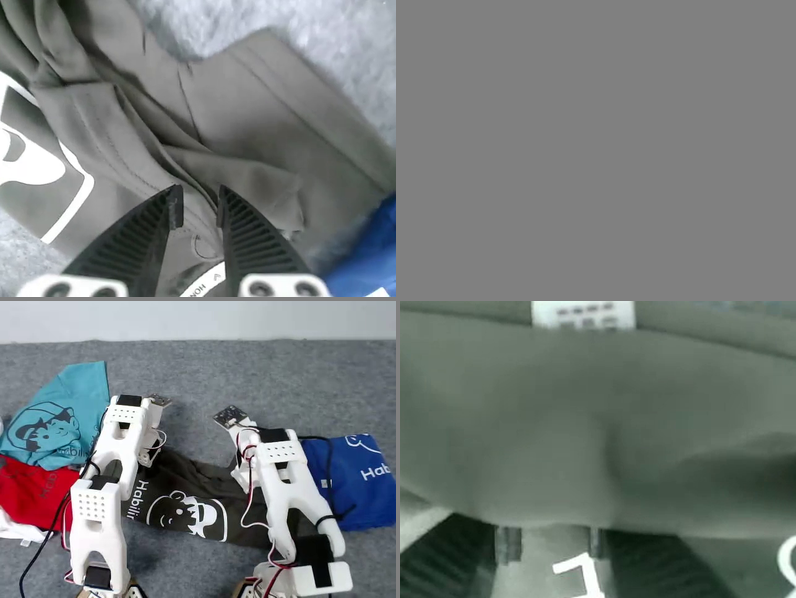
Say whether the spot at pixel (634,373) is located less than 20 cm from the camera that shot this. Yes or no?
Yes.
Is the spot at pixel (473,315) set back farther from the camera than the spot at pixel (779,535)? Yes or no?
No.
Measure the straight-line distance from the spot at pixel (473,315) to the spot at pixel (764,535). Give it in centimetres.
8.2 cm.
How far is the spot at pixel (614,511) from the spot at pixel (411,405)? Give it in centimetres.
5.0 cm.
Estimate depth: the spot at pixel (614,511). Give it in centimetres.
11.6 cm.
Less than 30 cm between the lens and the spot at pixel (764,535)? Yes or no?
Yes.
